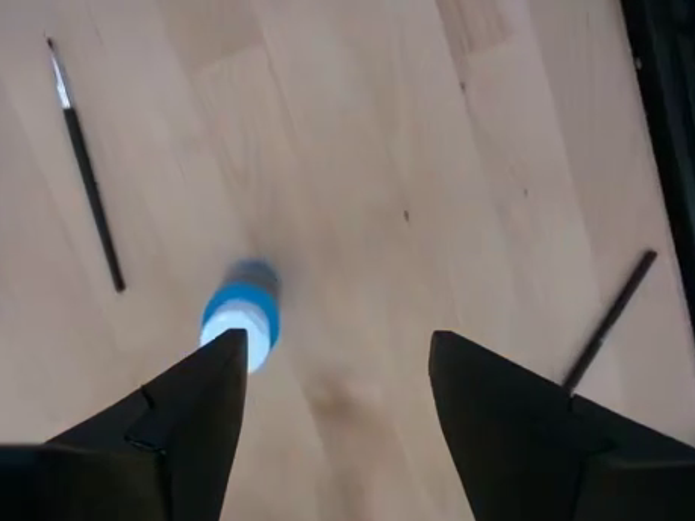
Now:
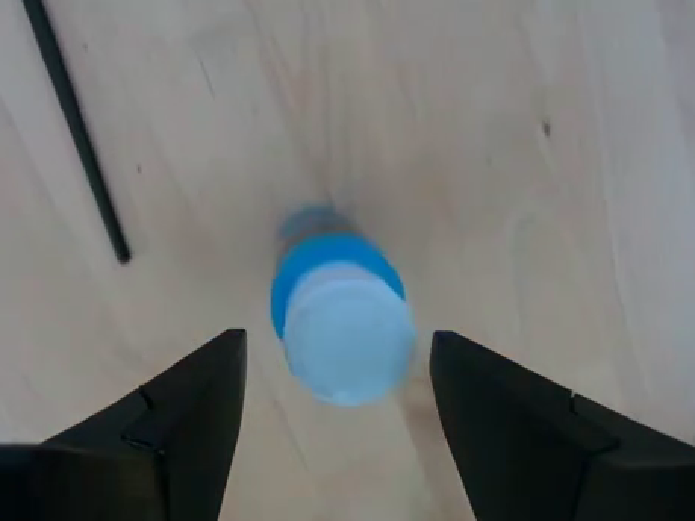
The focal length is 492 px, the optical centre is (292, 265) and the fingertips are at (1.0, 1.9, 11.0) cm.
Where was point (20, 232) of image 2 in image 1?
[51, 268]
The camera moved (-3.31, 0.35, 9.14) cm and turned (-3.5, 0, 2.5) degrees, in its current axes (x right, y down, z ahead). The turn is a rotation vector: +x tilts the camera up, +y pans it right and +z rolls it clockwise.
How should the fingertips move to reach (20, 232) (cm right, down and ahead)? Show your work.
Same point in image 1: (51, 268)
Lens distortion: small
With the camera's turn undone = (51, 268) rotated by (3.5, 0, -2.5) degrees = (51, 248)
Disparity in x = 51 − 20 = 31 px
Pixels from centre = 51 − 292 = -241 px
Depth = (focal length × move right − pixels from centre × move ahead) ÷ disparity = (492 × (-3.31) − (-241) × 9.14) ÷ 31 = (-1628.52 − (-2202.74)) ÷ 31 = 574.22 ÷ 31 = 18.5 cm
Right of the camera = (x − centre x) × depth ÷ focal length = (20 − 292) × 18.5 ÷ 492 = -10.2 cm
Down from the camera = (y − centre y) × depth ÷ focal length = (232 − 265) × 18.5 ÷ 492 = -1.2 cm
Offset = (right, down, depth) − fingertips = (-10.2, -1.2, 18.5) − (1.0, 1.9, 11.0) = (-11.2, -3.1, 7.5) cm
If I closed now, would that point be between the fingertips? no
